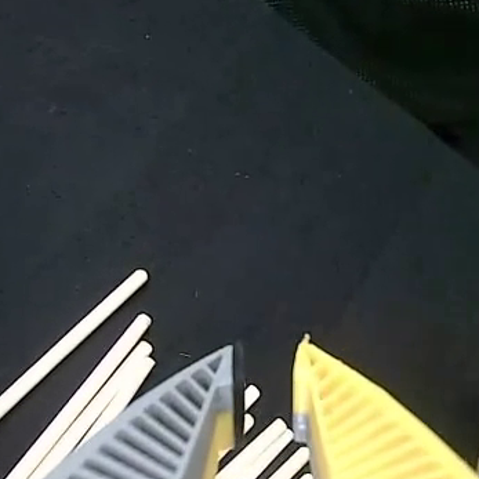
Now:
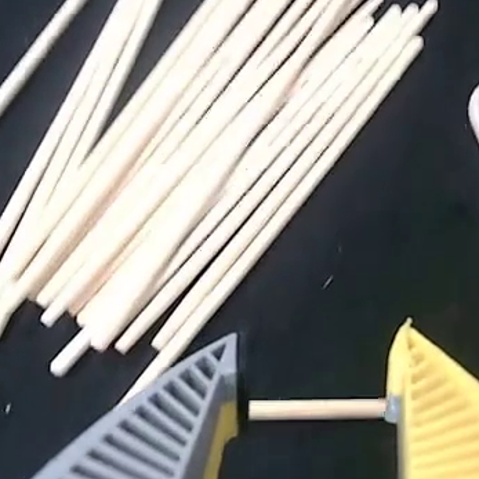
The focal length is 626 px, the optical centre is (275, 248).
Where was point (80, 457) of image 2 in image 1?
on the gripper
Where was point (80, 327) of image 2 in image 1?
out of view
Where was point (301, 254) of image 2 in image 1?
out of view
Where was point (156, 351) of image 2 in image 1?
out of view
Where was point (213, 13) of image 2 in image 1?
hidden
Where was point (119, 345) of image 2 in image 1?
out of view
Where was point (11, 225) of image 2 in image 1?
out of view
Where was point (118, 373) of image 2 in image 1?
out of view
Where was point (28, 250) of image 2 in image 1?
out of view
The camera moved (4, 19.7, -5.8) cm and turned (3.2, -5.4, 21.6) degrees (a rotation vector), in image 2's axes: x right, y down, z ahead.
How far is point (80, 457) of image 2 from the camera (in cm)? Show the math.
In image 1: it moves with the camera, so can't triangulate
Depth by eye: about 9.5 cm
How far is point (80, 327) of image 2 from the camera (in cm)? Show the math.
In image 1: out of view, so can't triangulate
Depth by eye: about 21.7 cm
